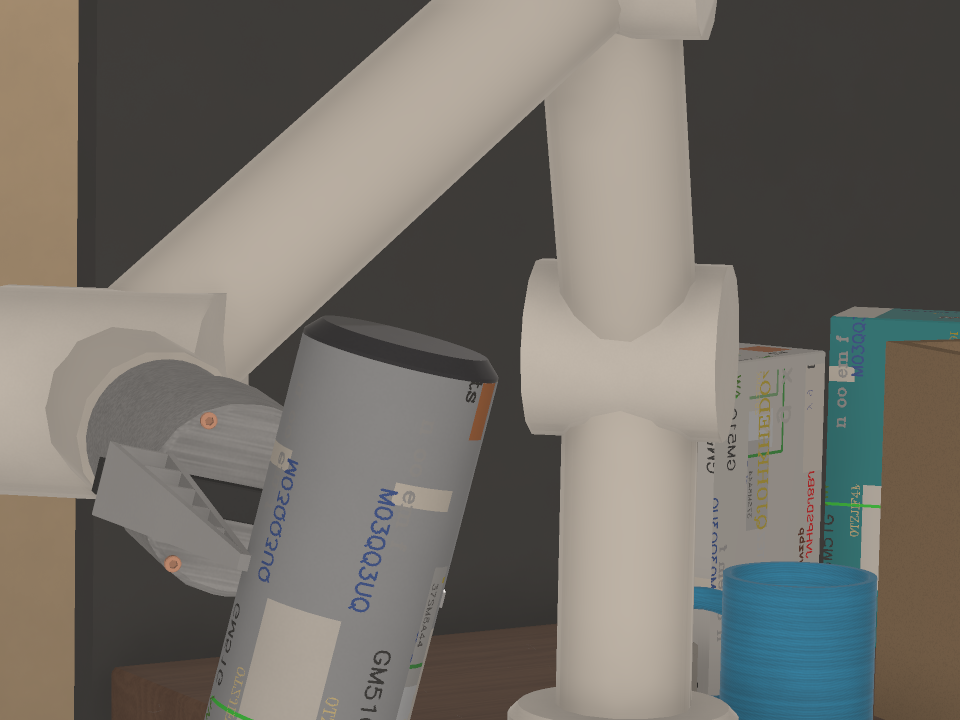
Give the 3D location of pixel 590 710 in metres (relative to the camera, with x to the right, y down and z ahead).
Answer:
(0.044, 0.140, 1.349)

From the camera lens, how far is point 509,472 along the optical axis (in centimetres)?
171.2

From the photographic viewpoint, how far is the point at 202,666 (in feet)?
5.280

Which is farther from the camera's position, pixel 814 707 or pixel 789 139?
pixel 789 139

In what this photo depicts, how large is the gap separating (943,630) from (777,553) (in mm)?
109

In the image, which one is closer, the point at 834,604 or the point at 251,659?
the point at 251,659

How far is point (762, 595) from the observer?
1.403 meters

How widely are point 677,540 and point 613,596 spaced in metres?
0.034

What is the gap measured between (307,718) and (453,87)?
1.200ft

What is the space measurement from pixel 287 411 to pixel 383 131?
303mm

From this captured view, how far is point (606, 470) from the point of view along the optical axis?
52.63 inches

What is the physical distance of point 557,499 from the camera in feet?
5.674

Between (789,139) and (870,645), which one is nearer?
(870,645)

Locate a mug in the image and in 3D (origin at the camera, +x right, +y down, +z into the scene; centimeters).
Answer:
(795, 640), at (13.1, 11.6, 139.9)

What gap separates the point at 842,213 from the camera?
180.9cm

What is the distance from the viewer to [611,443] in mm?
1335

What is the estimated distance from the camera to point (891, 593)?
1.511 metres

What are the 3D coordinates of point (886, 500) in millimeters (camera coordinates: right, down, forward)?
(182, 63, 1513)
